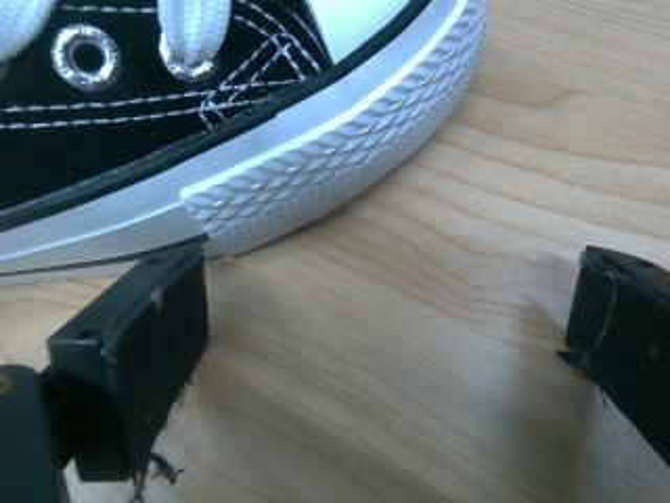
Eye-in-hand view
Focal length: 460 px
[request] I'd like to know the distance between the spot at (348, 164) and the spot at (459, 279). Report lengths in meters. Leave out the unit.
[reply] 0.039
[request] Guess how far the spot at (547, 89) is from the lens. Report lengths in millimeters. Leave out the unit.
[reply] 136
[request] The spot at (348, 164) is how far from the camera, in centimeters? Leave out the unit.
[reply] 9.4
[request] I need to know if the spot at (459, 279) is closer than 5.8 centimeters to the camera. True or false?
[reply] False.
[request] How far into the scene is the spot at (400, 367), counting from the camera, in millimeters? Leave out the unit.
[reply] 100
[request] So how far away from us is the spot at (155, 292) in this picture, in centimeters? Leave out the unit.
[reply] 6.9
